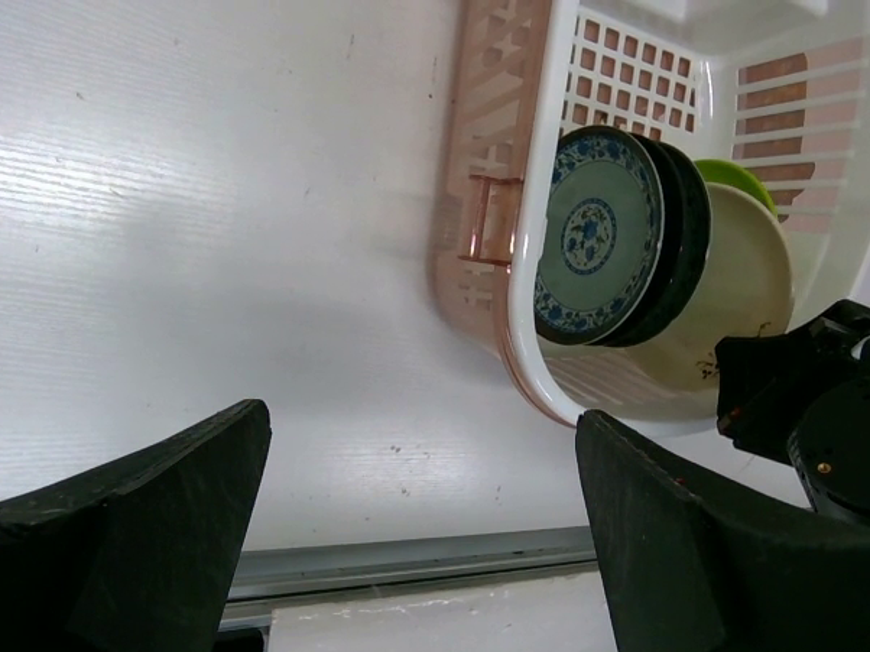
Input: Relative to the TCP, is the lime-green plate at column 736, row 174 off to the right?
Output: yes
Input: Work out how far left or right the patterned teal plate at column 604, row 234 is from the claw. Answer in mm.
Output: right 114 mm
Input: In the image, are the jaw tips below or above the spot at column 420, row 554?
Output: above
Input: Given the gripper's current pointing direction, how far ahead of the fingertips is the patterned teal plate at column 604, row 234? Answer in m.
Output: 0.223 m
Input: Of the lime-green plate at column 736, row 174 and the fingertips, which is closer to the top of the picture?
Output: the lime-green plate at column 736, row 174
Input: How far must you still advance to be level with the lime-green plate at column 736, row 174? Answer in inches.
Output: 11.3 in
